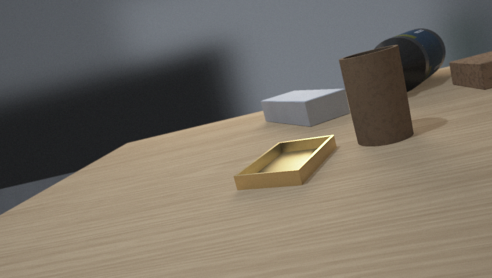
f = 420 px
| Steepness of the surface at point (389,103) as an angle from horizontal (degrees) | 89 |
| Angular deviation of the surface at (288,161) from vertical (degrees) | 90 |
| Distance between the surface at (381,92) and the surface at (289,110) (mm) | 168 |
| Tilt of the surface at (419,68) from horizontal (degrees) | 78 |
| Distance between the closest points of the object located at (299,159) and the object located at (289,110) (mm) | 83 |
